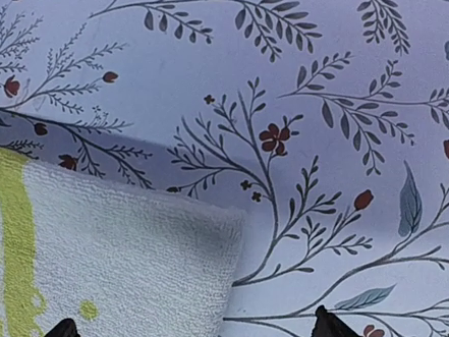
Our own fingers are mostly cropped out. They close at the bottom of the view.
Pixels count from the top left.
- How far are the fingers' ends from the towel at (x=11, y=242)?
1) 8.3in
2) 4.3in
- 2
